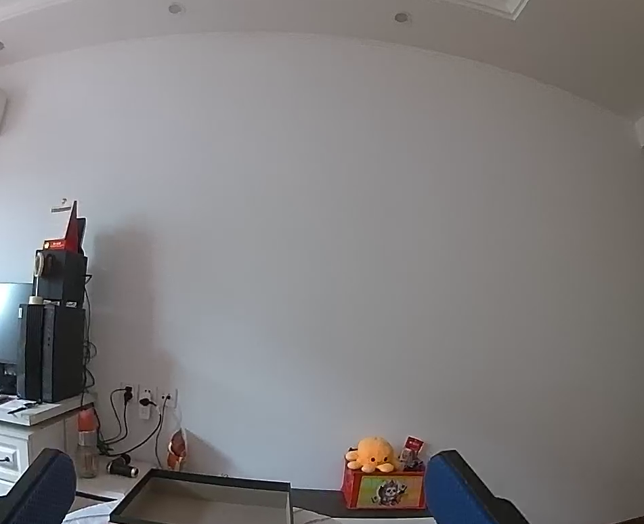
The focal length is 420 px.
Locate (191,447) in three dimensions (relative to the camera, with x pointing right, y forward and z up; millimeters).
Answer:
(-524, 1526, -755)

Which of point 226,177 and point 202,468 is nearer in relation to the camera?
point 202,468

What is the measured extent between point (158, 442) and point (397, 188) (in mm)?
1507

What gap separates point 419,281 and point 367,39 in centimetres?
128.9

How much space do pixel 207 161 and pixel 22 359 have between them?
113.0 cm

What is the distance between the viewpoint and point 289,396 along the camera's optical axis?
1.617m

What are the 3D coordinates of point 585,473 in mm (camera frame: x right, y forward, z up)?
(1490, 1715, -1018)

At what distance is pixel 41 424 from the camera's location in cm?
108.4

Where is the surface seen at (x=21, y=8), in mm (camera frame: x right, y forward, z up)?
(-1398, 1431, 1406)

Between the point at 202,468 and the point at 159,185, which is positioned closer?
the point at 202,468

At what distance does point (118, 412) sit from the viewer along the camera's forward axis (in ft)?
4.945

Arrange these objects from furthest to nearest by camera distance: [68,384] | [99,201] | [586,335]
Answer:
[586,335] → [99,201] → [68,384]

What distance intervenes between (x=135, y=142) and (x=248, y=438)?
56.21 inches

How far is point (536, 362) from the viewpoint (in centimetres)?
178.3

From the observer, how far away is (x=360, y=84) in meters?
1.940

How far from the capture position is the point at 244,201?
1755 millimetres

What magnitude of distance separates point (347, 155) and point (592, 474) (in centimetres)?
208.1

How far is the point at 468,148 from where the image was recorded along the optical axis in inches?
76.57

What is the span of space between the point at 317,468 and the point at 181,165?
4.712 ft

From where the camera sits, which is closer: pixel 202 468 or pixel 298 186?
pixel 202 468

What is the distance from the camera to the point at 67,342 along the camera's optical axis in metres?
1.347

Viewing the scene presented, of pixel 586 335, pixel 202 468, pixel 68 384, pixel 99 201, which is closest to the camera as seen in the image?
pixel 68 384

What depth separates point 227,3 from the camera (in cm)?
170.8
